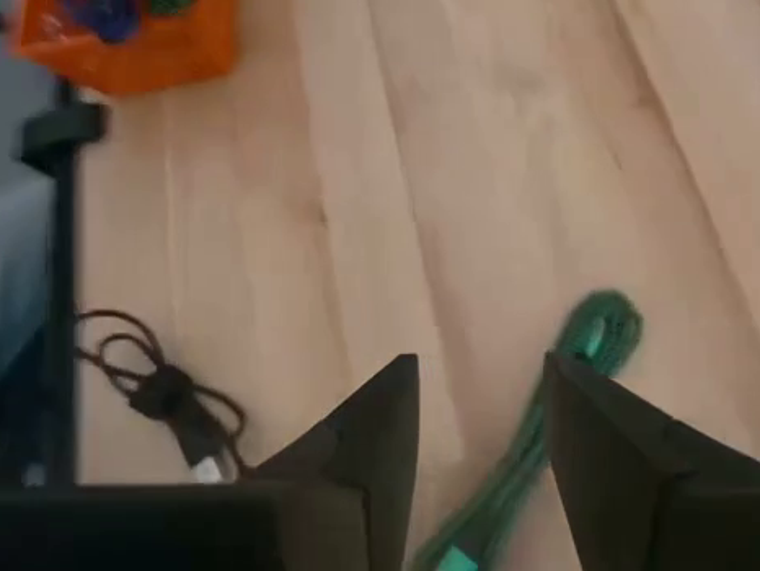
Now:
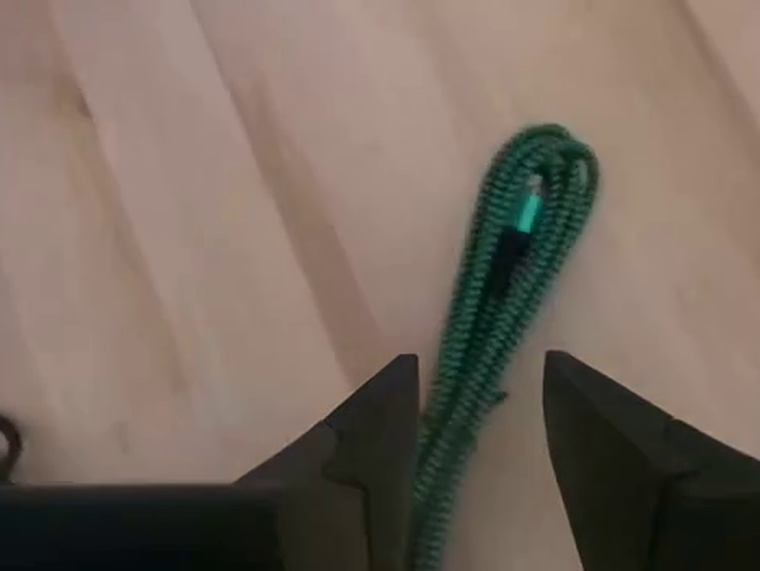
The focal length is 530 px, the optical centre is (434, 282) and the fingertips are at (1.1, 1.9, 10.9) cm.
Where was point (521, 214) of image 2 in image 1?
[589, 342]
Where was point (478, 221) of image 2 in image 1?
[561, 346]
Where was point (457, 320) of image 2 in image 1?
[535, 412]
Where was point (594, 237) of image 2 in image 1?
[633, 369]
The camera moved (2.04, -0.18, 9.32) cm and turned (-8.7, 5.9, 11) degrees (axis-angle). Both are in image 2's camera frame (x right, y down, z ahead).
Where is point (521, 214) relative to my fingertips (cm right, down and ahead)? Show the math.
Match in image 1: (589, 342)
Lens distortion: small
Corrected for the turn = (589, 342) rotated by (8.7, -5.9, -11) degrees = (532, 236)
Disparity in y = 236 − 214 = 22 px
Pixels from centre = 236 − 282 = -46 px
Depth = (focal length × move down − pixels from centre × move ahead) ÷ disparity = (530 × (-0.18) − (-46) × 9.32) ÷ 22 = (-95.4 − (-428.72)) ÷ 22 = 333.32 ÷ 22 = 15.2 cm
Right of the camera = (x − centre x) × depth ÷ focal length = (521 − 434) × 15.2 ÷ 530 = 2.5 cm
Down from the camera = (y − centre y) × depth ÷ focal length = (214 − 282) × 15.2 ÷ 530 = -2.0 cm
From the fingertips = (right, down, depth) − fingertips = (2.5, -2.0, 15.2) − (1.1, 1.9, 10.9) = (1.4, -3.9, 4.3) cm
Would the fingertips close on that exact spot? no
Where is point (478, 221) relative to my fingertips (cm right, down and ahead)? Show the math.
Match in image 1: (561, 346)
Lens distortion: small
Corrected for the turn = (561, 346) rotated by (8.7, -5.9, -11) degrees = (506, 246)
Disparity in x = 506 − 478 = 28 px
Pixels from centre = 506 − 434 = 72 px
Depth = (focal length × move right − pixels from centre × move ahead) ÷ disparity = (530 × 2.04 − 72 × 9.32) ÷ 28 = (1081.2 − 671.04) ÷ 28 = 410.16 ÷ 28 = 14.6 cm
Right of the camera = (x − centre x) × depth ÷ focal length = (478 − 434) × 14.6 ÷ 530 = 1.2 cm
Down from the camera = (y − centre y) × depth ÷ focal length = (221 − 282) × 14.6 ÷ 530 = -1.7 cm
From the fingertips = (right, down, depth) − fingertips = (1.2, -1.7, 14.6) − (1.1, 1.9, 10.9) = (0.1, -3.6, 3.7) cm
Would the fingertips close on that exact spot? no
